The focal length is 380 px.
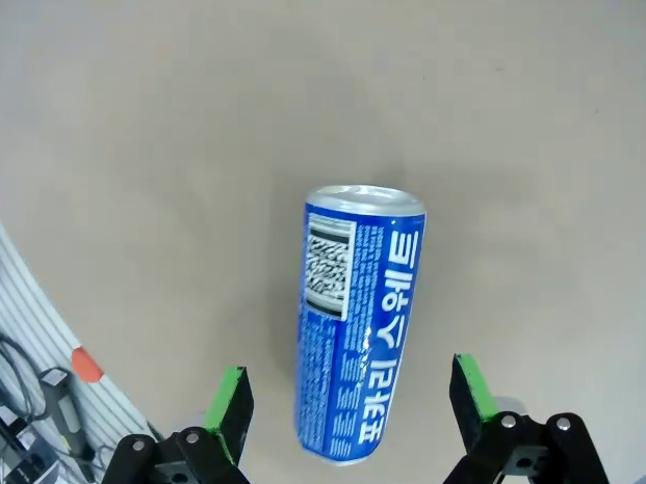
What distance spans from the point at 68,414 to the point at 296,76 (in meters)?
0.552

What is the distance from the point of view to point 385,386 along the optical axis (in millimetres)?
163

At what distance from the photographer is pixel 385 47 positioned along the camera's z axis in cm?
16.7

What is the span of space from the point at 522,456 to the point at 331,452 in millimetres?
113

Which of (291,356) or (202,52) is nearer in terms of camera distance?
(202,52)

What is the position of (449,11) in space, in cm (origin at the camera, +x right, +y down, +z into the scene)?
(6.4, -11.7, 15.7)

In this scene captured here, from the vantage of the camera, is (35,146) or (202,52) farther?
(35,146)

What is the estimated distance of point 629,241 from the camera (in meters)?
0.167

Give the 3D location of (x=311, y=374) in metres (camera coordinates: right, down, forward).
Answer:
(-0.005, 0.061, 0.166)

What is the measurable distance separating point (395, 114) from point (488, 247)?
0.274ft

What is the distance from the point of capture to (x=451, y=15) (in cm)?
15.8

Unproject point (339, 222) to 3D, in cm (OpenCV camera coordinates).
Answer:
(0.6, -0.7, 14.3)

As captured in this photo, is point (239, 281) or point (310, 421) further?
point (239, 281)

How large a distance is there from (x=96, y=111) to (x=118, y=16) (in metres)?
0.064

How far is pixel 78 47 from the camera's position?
7.46 inches

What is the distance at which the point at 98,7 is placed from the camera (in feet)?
0.595

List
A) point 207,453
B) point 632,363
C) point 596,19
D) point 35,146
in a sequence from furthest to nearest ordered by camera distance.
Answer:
point 35,146
point 632,363
point 596,19
point 207,453

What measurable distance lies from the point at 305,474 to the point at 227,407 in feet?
0.605

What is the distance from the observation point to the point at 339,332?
0.501ft

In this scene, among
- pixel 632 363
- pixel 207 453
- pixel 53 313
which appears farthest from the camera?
pixel 53 313

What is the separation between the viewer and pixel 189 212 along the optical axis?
8.05 inches

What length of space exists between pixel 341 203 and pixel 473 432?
0.310ft

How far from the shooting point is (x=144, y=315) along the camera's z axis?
0.227 meters
